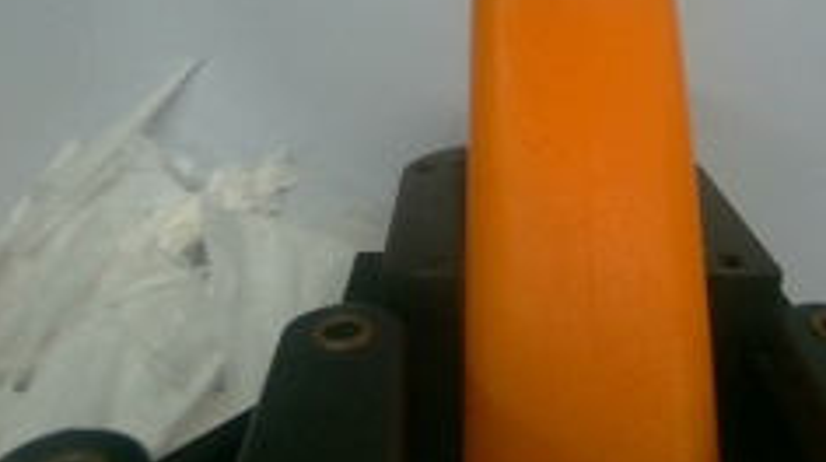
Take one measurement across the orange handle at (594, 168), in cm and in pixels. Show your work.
Actual size ~ 2.2 cm
Edges: (470, 168), (691, 168)
Apparent size = 691 - 470 = 221 px
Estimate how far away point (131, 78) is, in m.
0.19
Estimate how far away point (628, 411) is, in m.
0.07
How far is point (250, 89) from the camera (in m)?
0.19
